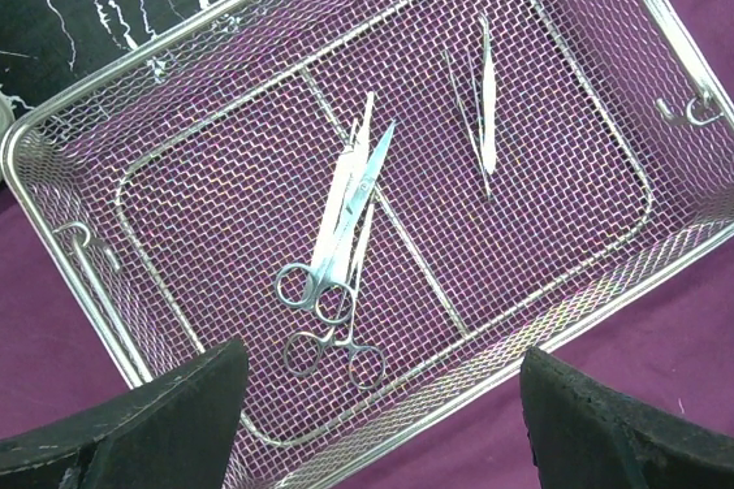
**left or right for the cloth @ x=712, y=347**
right

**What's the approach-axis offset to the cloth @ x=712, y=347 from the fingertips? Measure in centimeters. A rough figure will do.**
11 cm

